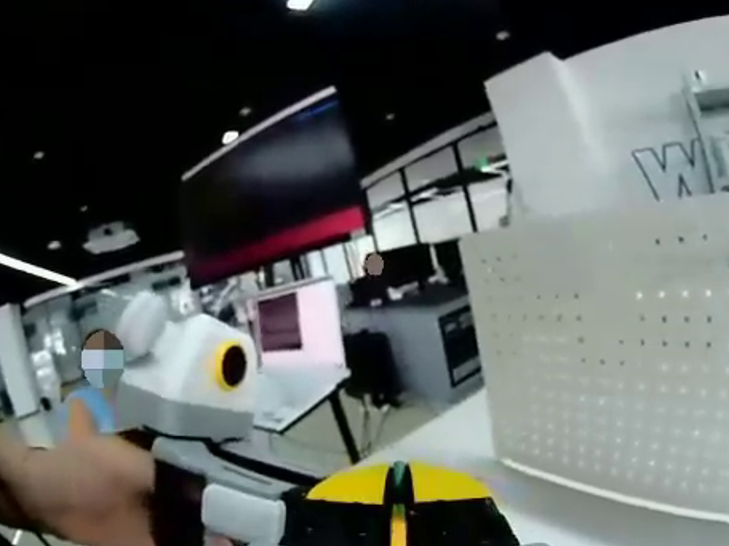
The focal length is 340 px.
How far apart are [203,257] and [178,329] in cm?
79.7

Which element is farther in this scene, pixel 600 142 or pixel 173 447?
pixel 600 142

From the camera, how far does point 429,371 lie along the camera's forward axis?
2.44 m

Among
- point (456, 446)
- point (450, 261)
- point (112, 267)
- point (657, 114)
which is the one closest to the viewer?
point (456, 446)

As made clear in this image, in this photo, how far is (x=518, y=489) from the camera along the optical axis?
379mm

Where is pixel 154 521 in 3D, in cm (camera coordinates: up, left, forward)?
(-11.4, 10.6, 10.6)

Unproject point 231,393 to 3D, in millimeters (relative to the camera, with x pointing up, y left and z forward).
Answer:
(-61, 71, 159)

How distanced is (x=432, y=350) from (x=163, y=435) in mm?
2386

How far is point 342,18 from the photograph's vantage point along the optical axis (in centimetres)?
183.7

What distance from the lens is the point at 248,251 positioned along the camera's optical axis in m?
0.80

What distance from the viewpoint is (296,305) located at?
0.89 metres

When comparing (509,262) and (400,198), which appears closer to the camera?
(509,262)

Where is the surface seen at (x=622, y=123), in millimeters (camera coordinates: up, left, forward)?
(1239, -1939, 1876)

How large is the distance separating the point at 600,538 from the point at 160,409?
1.469 feet

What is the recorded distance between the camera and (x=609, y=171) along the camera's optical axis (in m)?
2.08

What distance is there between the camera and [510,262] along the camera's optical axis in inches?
15.37

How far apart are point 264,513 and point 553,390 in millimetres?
386

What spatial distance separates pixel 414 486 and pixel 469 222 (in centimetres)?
417.3

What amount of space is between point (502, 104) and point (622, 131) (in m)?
1.06

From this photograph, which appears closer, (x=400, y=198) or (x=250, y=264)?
(x=250, y=264)

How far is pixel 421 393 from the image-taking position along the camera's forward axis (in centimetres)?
255.4

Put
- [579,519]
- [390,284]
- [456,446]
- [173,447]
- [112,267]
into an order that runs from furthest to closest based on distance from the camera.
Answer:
[112,267] > [390,284] > [456,446] > [579,519] > [173,447]

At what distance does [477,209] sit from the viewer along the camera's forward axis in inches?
151.98
